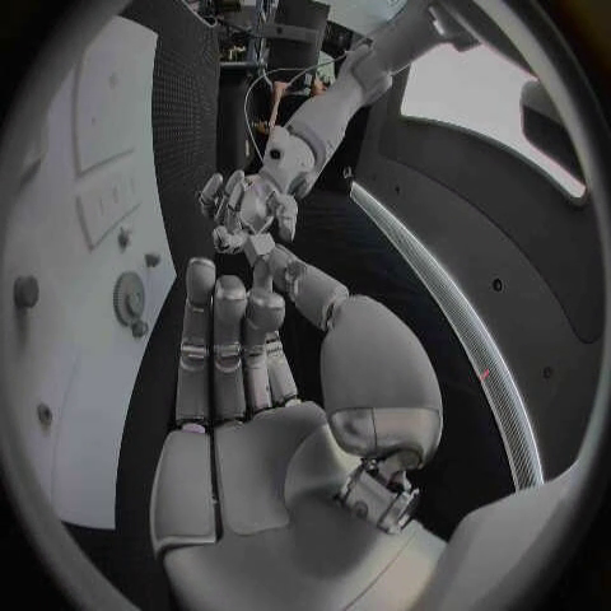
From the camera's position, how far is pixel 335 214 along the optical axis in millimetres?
1722

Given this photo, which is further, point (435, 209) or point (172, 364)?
point (435, 209)

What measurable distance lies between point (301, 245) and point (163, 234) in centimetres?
105.9

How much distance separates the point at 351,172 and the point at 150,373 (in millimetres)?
2428

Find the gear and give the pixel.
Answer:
[129, 297]

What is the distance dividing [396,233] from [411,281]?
51.0 centimetres

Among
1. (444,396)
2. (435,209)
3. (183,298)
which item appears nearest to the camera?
(183,298)

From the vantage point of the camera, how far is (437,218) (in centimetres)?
105.2

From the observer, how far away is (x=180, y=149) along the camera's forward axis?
0.266 meters

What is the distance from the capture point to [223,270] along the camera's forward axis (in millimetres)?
929

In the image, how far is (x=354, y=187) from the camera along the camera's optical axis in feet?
6.727

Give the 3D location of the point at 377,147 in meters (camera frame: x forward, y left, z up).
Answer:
(1.427, -0.821, 1.345)

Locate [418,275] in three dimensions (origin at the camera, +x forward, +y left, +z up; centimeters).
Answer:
(141.1, -112.8, 22.3)

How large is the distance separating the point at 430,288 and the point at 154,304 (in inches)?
70.43

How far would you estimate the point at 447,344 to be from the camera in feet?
3.151

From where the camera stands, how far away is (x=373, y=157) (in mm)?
1531

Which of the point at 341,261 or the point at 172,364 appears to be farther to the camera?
the point at 341,261

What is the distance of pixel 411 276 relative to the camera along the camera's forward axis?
1363 mm
